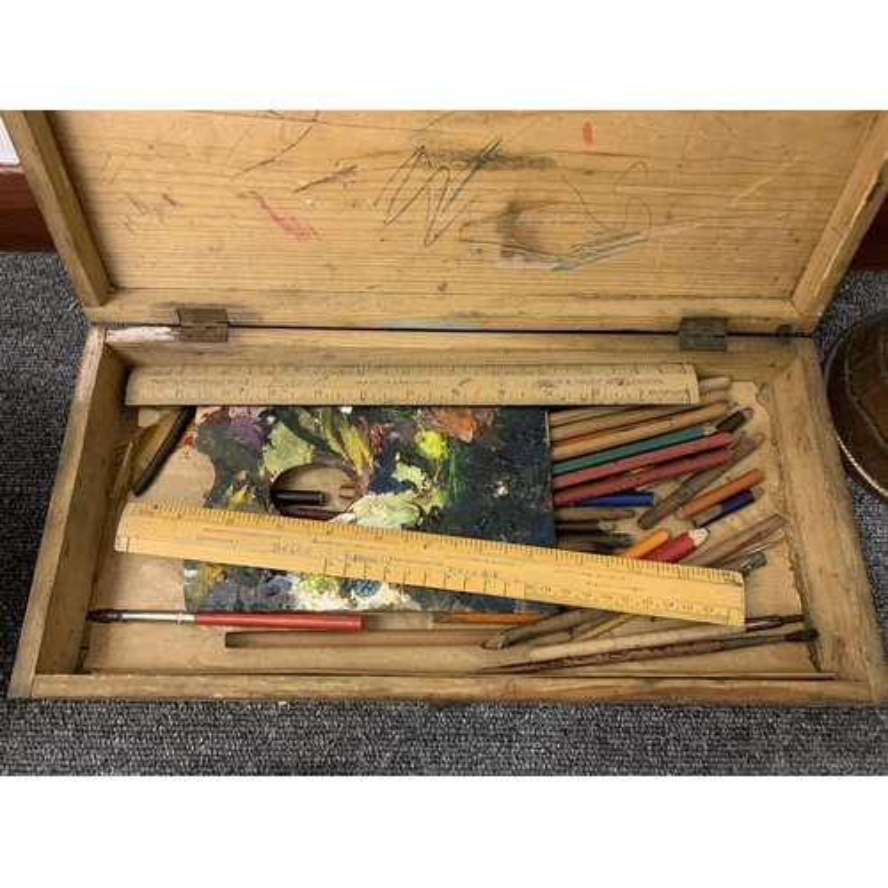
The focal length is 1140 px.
* **point-to-point distance the paintbrush at (656, 650)–the green pencil at (633, 450):** 0.108 m
* **the paintbrush at (656, 650) longest visible dimension:** 0.166 m
* **depth at the red pencil at (642, 478):** 0.602 m
